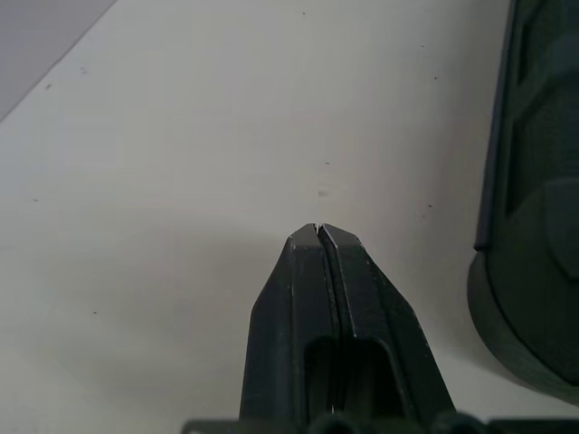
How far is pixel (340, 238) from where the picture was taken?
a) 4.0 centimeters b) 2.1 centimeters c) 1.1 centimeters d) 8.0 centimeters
d
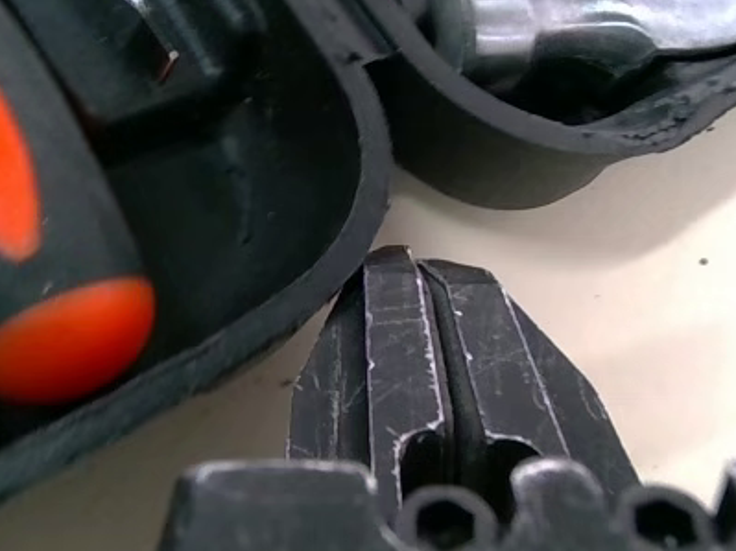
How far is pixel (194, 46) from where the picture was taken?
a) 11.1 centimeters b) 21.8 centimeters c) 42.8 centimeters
a
